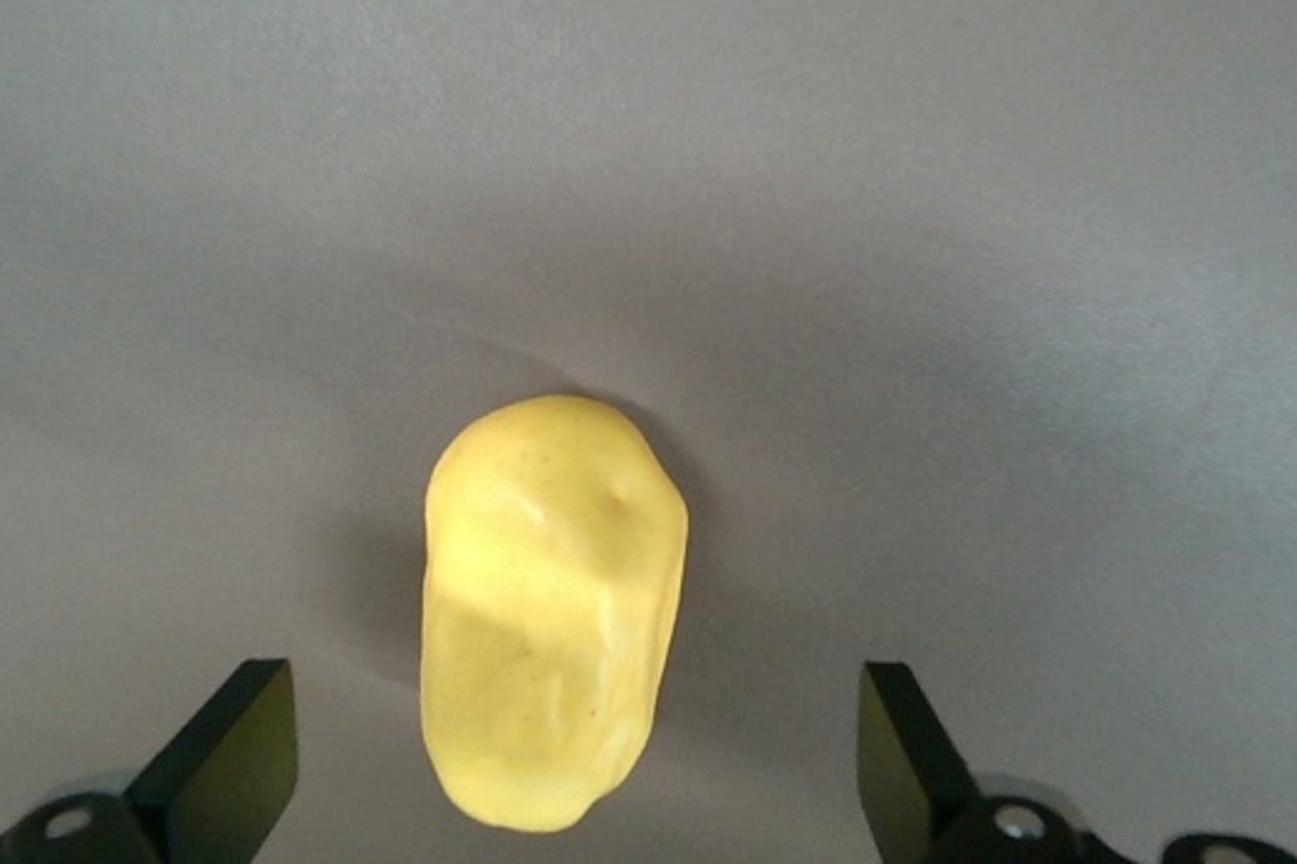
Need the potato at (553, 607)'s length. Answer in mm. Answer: 81 millimeters
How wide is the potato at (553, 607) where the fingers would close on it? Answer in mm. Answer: 47 millimeters
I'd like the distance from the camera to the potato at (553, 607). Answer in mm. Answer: 161 millimeters
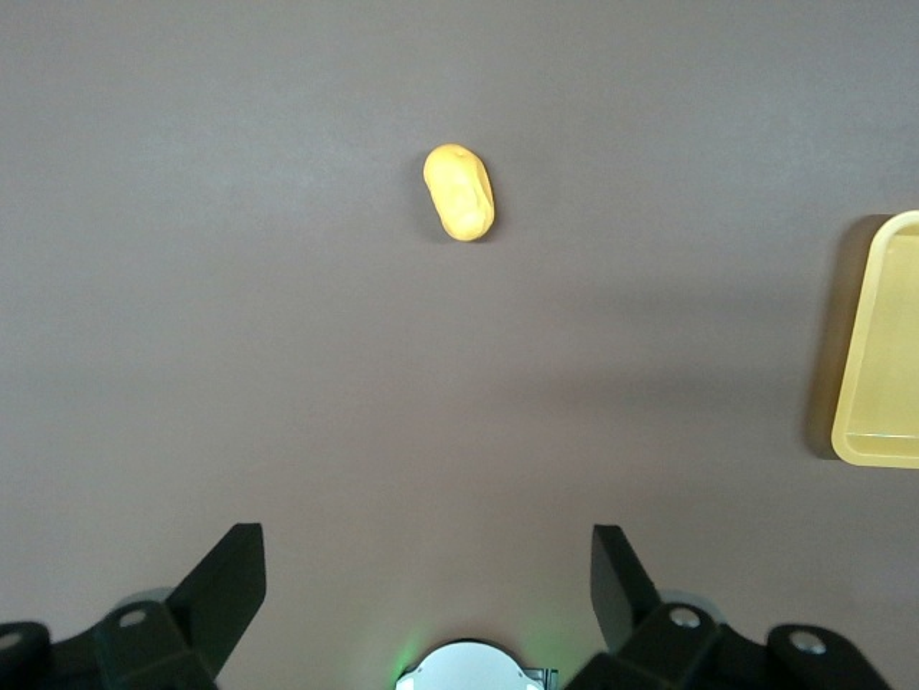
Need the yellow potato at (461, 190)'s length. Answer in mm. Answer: 88 millimeters
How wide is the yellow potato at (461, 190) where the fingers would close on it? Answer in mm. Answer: 56 millimeters
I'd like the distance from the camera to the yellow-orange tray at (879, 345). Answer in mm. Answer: 566 millimeters
